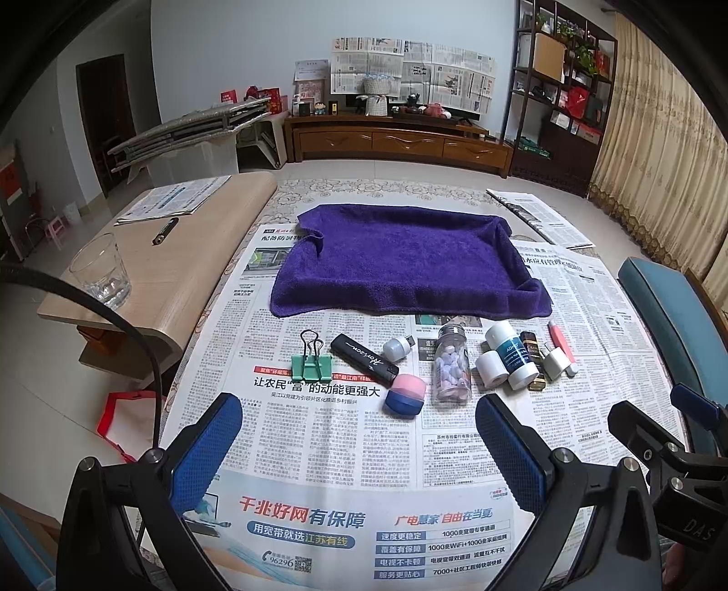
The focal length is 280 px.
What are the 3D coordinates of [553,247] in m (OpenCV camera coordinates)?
(0.396, -0.140, 0.458)

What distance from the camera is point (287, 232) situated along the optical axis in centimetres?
46.6

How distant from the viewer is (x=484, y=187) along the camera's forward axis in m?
1.718

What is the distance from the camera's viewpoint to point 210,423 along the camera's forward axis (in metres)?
0.081

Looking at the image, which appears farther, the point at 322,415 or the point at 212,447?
the point at 322,415

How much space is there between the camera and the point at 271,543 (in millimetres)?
170

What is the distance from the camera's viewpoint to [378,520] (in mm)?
189

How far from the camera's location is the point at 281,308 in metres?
0.342

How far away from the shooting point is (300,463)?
22.3cm

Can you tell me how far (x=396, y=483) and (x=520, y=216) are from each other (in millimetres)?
612

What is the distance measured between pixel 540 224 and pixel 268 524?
2.380 ft

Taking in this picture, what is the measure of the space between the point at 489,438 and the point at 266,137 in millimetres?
2299

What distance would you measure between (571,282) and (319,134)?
203.5 centimetres

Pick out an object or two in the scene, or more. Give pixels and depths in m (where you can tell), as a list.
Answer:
- black lighter [364, 360]: 0.285 m
- pen [164, 230]: 0.391 m
- wooden side table [181, 254]: 0.361 m
- clear pill bottle [451, 366]
- purple towel-lined tray [404, 259]: 0.408 m
- green binder clip [312, 363]: 0.284 m

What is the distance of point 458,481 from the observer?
0.210 metres

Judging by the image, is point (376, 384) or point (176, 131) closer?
point (376, 384)

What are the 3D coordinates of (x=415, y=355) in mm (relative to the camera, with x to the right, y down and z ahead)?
(61, 43, 303)

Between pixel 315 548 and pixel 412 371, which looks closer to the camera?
pixel 315 548
